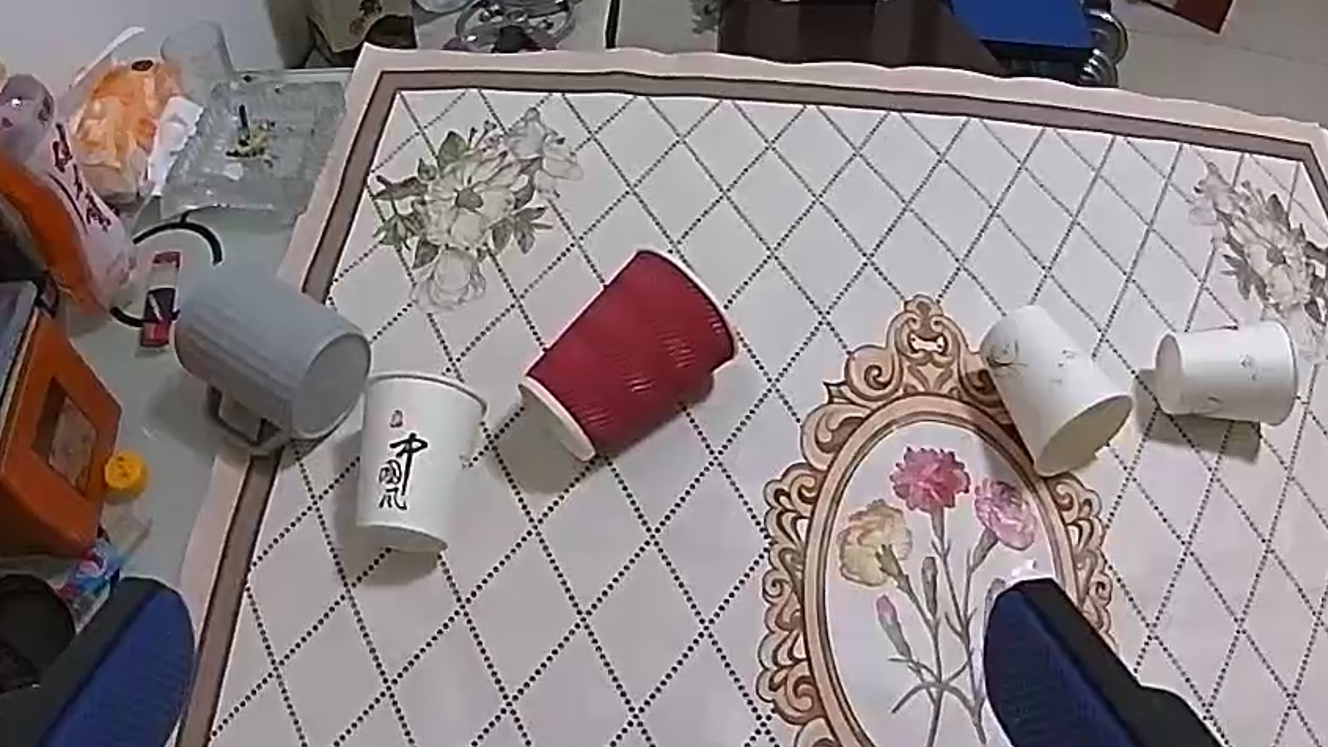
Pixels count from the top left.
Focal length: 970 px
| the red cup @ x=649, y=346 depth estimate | 552 mm |
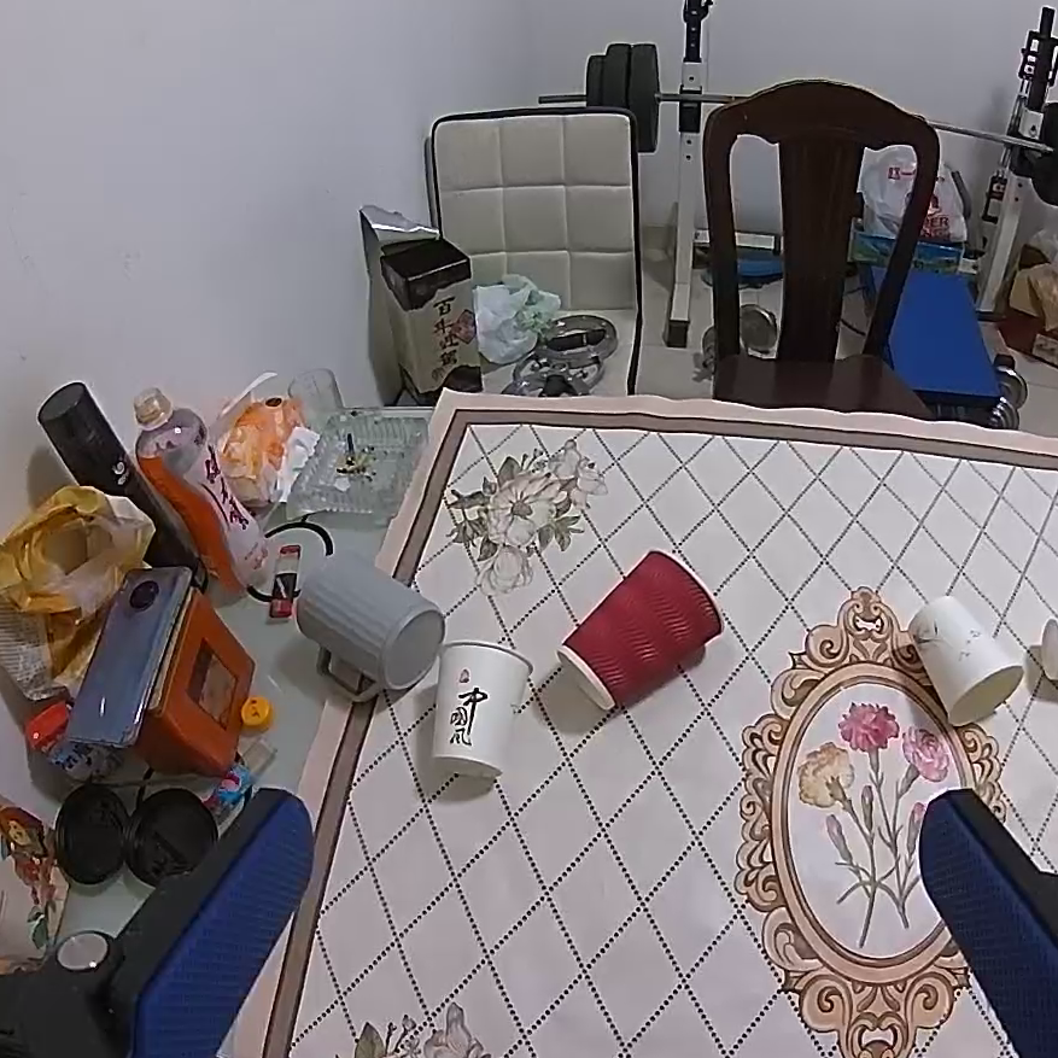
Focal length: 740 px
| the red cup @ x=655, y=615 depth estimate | 559 mm |
